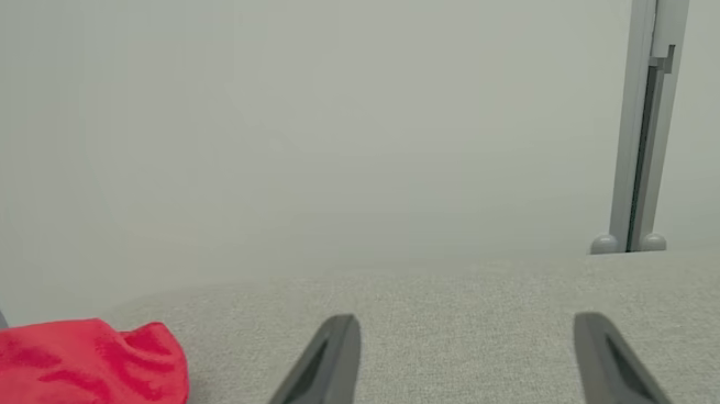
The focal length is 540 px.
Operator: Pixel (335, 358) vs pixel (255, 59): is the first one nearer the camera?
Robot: Yes.
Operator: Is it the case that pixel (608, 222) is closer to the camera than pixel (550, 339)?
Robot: No.
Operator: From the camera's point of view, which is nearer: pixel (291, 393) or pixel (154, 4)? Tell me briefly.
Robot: Between pixel (291, 393) and pixel (154, 4), the one that comes first in depth is pixel (291, 393).
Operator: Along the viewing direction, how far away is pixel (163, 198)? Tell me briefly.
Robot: Looking through the camera, pixel (163, 198) is about 83.9 cm away.
